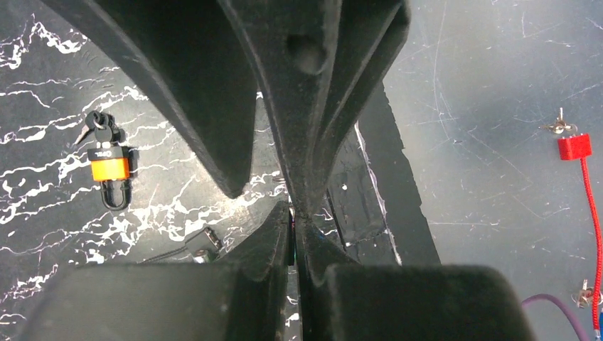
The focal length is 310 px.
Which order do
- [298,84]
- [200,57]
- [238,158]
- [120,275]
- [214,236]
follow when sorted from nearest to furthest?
1. [120,275]
2. [298,84]
3. [200,57]
4. [238,158]
5. [214,236]

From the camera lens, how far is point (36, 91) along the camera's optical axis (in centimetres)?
40.3

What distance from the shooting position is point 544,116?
429mm

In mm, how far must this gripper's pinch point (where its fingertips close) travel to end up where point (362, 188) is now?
286

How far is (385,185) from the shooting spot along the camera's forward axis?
0.42m

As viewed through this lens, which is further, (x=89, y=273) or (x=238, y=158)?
(x=238, y=158)

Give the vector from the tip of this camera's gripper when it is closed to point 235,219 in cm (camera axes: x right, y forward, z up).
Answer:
(-7.8, 26.3, -4.5)

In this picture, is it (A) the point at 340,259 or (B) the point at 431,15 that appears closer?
(A) the point at 340,259

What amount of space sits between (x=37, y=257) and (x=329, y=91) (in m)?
0.49

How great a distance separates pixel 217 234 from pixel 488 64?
44.3cm

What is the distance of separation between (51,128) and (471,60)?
0.58 meters

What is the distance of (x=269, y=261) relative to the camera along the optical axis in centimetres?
7.8

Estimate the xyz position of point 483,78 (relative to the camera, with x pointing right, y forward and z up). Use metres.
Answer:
(0.262, 0.425, 0.133)

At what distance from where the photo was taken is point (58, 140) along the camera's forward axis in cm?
40.4

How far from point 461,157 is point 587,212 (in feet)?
0.66

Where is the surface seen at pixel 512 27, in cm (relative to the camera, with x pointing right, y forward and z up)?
(30.5, 42.7, 20.6)

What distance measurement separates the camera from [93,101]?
406mm

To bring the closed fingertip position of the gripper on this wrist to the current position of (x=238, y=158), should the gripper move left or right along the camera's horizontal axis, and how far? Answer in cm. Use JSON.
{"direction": "left", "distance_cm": 2.1}

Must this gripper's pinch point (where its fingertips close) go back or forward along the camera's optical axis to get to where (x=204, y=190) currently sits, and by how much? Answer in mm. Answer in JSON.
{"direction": "forward", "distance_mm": 262}

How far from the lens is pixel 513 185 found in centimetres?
42.7

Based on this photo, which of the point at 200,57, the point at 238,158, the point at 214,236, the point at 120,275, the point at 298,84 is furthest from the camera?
the point at 214,236

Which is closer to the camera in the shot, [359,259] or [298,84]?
[298,84]

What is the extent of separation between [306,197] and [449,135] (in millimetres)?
384

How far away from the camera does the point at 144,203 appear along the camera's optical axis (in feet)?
1.34

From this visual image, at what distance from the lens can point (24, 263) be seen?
0.40 meters

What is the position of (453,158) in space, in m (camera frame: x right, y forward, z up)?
(0.218, 0.424, 0.021)

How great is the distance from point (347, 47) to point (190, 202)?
1.207 ft
